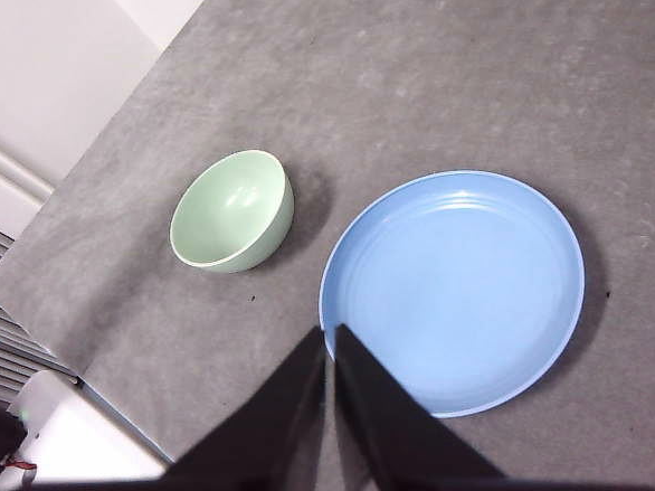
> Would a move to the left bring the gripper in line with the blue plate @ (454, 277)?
Nope.
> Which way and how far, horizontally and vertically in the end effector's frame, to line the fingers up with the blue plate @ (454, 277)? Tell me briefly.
Move 10.0 cm right and 11.4 cm down.
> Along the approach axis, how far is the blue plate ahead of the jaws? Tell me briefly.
25.0 cm forward.
